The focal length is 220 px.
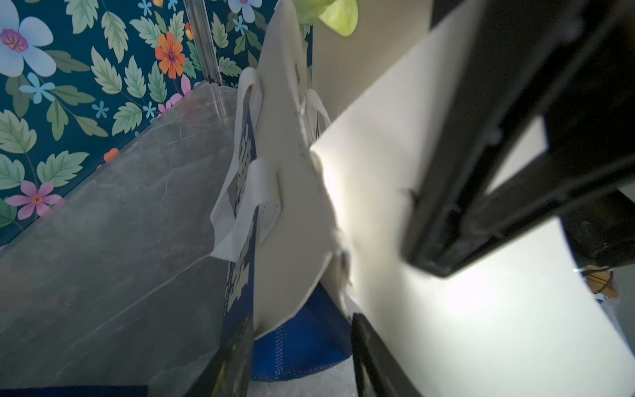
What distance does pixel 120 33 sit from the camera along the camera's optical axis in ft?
1.312

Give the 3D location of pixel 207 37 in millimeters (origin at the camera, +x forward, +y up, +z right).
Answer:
(559, 385, -249)

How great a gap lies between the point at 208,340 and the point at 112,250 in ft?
0.655

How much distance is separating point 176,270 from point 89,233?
0.159m

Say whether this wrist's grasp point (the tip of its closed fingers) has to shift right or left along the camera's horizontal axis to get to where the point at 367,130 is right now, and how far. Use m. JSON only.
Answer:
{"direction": "right", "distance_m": 0.017}

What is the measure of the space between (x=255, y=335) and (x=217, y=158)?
0.421 meters

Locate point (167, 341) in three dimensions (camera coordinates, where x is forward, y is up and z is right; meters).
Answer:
(0.269, -0.160, -0.169)

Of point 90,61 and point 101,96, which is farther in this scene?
point 101,96

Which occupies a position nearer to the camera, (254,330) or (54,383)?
(254,330)

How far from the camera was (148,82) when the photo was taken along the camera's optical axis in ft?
1.546

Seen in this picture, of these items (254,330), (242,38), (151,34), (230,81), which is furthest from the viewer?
(230,81)

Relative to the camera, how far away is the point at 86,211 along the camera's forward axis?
0.366 metres

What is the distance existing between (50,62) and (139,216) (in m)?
0.240

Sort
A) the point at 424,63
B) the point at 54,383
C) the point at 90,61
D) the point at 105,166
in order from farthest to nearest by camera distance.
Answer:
1. the point at 105,166
2. the point at 90,61
3. the point at 54,383
4. the point at 424,63

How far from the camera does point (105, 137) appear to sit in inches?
16.54

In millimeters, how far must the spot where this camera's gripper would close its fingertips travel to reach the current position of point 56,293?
390

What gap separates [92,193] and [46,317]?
0.638 feet

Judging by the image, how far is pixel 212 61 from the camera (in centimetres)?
59.3

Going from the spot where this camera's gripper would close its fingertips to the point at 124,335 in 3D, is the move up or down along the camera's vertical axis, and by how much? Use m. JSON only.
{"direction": "down", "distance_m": 0.104}

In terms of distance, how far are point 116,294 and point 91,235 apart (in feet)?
0.375

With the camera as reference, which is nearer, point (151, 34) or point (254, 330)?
point (254, 330)

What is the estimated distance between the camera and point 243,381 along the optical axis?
6.0 centimetres

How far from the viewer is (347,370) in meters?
0.262

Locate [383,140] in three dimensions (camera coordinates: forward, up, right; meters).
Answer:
(0.061, 0.015, 0.021)

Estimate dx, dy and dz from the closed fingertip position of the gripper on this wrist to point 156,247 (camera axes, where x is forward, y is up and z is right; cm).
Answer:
(24.0, -1.7, -22.7)

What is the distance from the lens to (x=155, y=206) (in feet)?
1.239

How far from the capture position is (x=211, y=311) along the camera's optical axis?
290 mm
